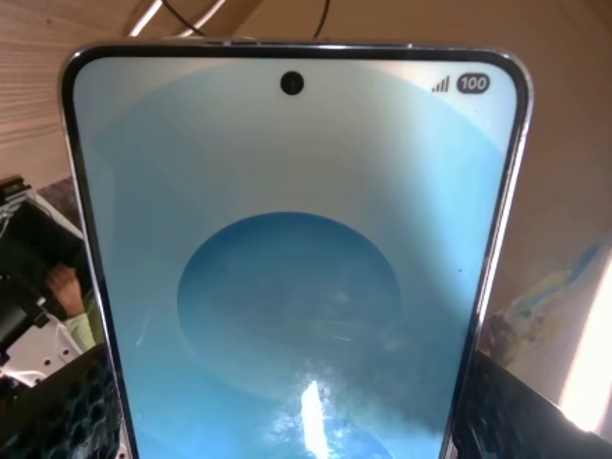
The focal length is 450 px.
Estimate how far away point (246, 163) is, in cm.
7.3
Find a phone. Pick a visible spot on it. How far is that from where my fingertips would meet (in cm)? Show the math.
Where the fingertips would meet: pixel (284, 369), depth ≈ 9.5 cm
Phone: pixel (296, 168), depth ≈ 7.3 cm
Forward = object depth − fingertip depth = 7.3 − 9.5 = -2.2 cm
Right of the fingertips ≈ 0.2 cm
Down from the fingertips ≈ -4.0 cm
Straight-line distance = √(forward² + right² + down²) = √((-2.2)² + 0.2² + (-4.0)²) = 4.6 cm
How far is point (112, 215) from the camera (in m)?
0.076
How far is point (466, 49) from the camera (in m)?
0.066
